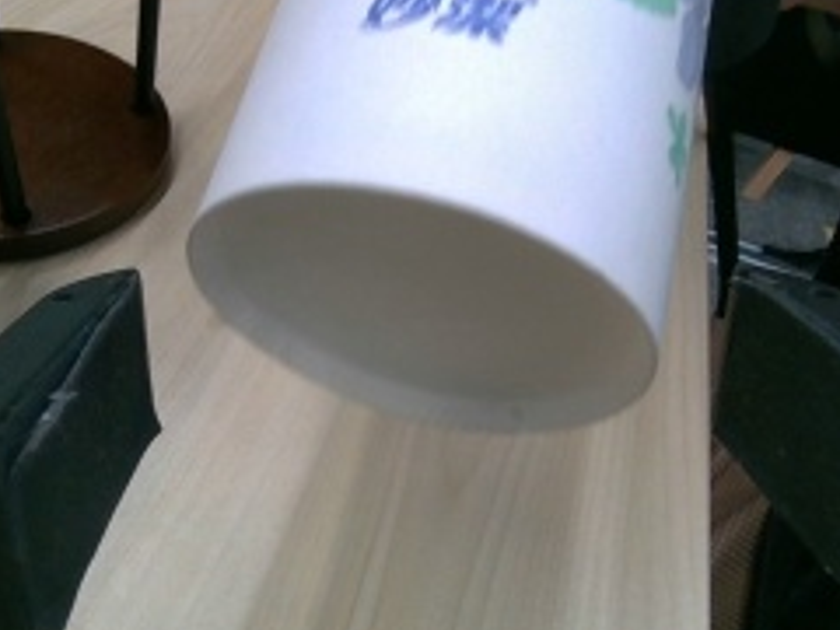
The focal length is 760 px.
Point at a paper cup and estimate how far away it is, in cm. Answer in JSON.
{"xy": [435, 232], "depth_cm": 7.6}
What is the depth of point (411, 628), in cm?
17.6
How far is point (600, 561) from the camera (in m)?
0.20
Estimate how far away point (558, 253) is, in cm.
7.3
